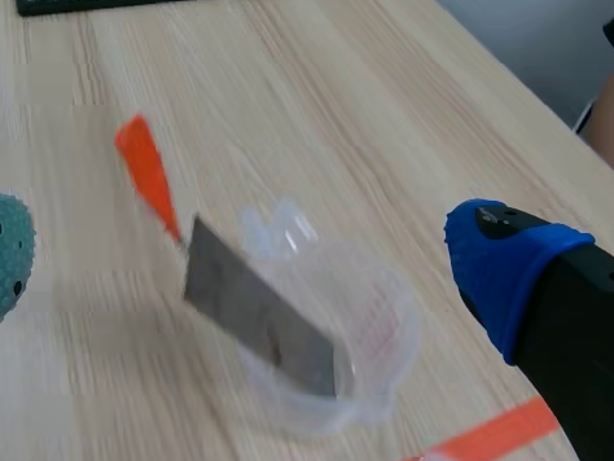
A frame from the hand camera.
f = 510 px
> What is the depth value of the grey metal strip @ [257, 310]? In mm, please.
Somewhere near 260 mm.
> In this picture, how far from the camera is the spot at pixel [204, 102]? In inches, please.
Close to 18.0 in.
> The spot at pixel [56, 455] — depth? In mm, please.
The spot at pixel [56, 455] sits about 278 mm away.
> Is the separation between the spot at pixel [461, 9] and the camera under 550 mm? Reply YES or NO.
NO
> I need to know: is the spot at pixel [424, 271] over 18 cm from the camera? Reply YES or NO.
YES
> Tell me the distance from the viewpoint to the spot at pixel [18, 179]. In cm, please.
38.1 cm.
